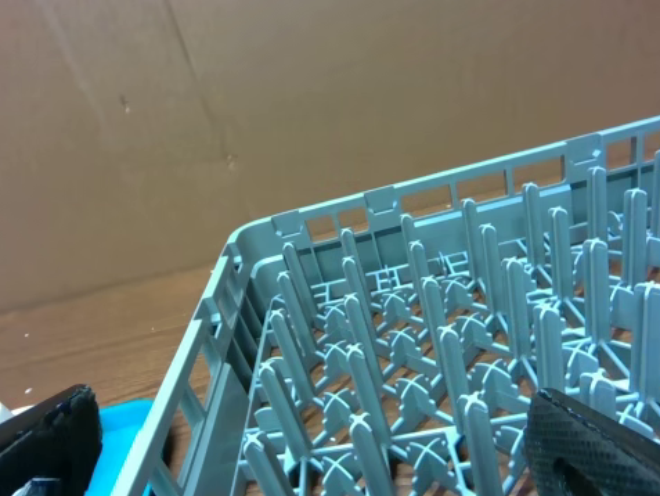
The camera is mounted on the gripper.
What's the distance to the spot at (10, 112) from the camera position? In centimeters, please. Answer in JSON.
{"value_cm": 56.5}
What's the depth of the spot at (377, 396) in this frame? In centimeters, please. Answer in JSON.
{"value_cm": 27.9}
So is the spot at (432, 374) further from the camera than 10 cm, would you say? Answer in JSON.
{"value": true}
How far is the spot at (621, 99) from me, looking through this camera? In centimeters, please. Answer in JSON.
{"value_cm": 55.3}
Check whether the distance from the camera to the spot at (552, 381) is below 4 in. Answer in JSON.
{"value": false}
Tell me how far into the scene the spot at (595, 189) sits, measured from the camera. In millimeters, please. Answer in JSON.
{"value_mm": 408}
